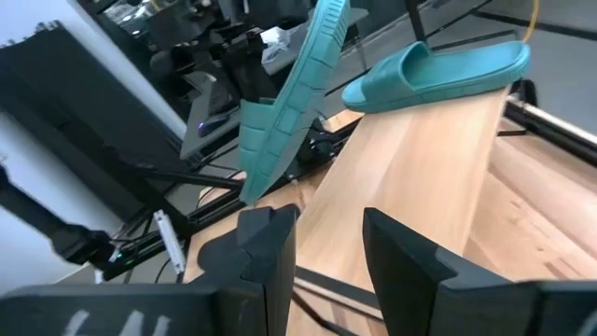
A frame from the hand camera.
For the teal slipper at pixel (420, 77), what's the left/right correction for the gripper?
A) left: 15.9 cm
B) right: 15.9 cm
B) right: 15.9 cm

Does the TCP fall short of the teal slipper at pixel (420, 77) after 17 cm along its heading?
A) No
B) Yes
B) Yes

